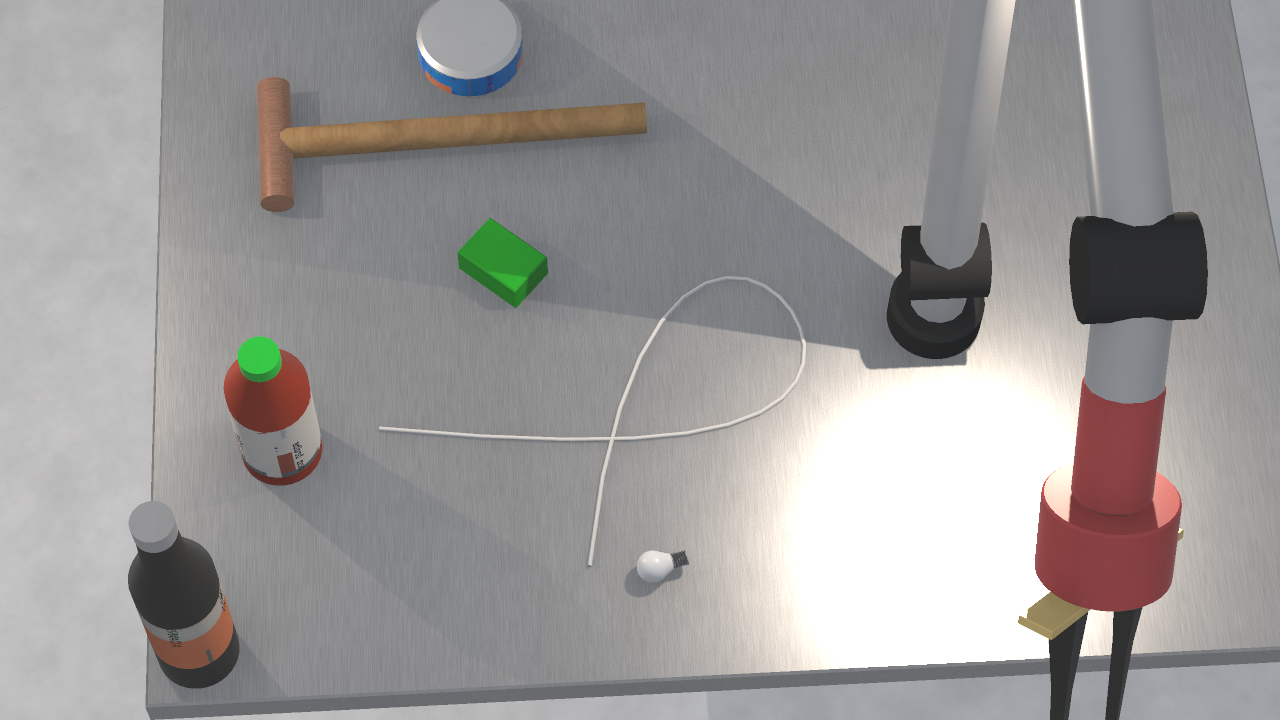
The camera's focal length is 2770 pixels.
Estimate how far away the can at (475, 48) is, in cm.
221.1
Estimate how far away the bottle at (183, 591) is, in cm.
186.8
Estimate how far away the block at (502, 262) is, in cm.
218.1
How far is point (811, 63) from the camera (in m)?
2.26
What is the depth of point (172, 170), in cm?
220.9
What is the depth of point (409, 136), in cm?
219.8
